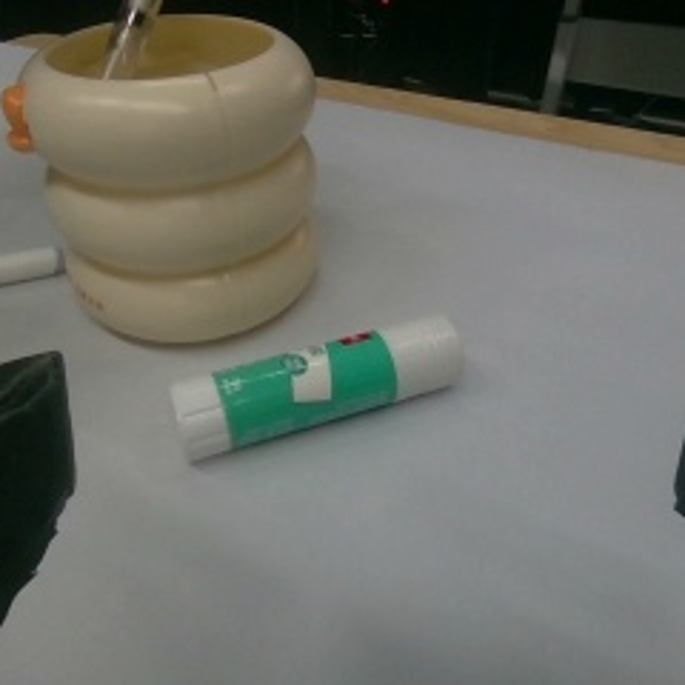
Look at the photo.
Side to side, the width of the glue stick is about 2.5 cm.
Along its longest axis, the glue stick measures 9.5 cm.
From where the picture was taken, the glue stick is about 18.8 cm away.
